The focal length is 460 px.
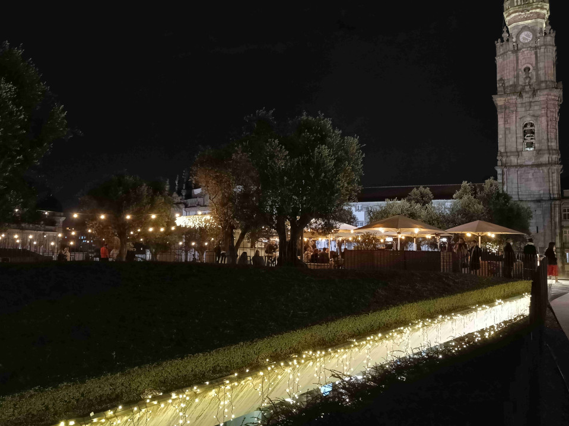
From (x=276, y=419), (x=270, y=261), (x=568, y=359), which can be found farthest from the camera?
(x=270, y=261)

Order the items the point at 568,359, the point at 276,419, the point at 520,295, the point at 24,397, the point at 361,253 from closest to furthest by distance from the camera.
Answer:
the point at 24,397
the point at 276,419
the point at 568,359
the point at 520,295
the point at 361,253

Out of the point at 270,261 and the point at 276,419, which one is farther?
the point at 270,261

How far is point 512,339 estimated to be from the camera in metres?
13.6

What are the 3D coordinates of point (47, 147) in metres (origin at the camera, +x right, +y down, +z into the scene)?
(-8.12, -2.26, 15.61)

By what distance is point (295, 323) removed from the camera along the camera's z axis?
10498mm

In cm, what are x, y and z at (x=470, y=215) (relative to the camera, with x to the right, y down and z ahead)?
(2247, 35, 5460)

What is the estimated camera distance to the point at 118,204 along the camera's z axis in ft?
129

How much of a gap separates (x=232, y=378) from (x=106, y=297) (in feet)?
16.5

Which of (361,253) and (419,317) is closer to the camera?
(419,317)

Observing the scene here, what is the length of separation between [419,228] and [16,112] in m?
17.7

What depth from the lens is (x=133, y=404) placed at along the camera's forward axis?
6578 mm

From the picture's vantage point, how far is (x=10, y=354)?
25.7 feet

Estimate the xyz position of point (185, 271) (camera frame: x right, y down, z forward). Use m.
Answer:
(-3.31, 1.96, 15.38)

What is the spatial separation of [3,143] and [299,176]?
44.2ft

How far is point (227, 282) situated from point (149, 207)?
2744 centimetres

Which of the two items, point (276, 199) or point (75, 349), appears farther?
point (276, 199)

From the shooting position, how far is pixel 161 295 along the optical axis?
39.4 ft

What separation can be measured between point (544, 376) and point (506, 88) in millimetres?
63008

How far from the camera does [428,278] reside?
56.0ft

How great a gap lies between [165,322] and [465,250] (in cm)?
1862

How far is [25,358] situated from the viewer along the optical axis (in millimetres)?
7746

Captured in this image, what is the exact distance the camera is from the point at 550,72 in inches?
2392
